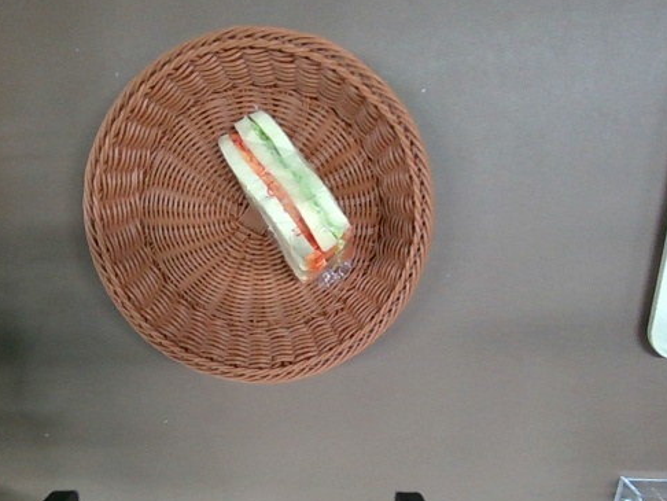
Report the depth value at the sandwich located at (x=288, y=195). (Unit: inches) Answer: 15.5 inches
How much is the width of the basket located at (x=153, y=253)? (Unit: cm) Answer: 29.2 centimetres
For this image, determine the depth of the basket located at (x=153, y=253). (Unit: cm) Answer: 50.3 centimetres
